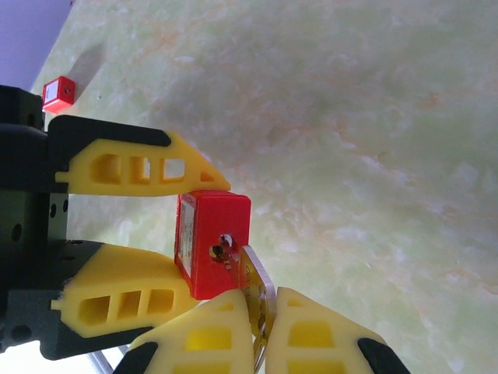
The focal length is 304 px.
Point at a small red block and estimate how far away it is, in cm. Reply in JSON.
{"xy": [59, 91], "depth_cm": 41.4}
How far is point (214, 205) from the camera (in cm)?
10.8
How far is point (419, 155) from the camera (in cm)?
20.9
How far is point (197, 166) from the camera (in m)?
0.122
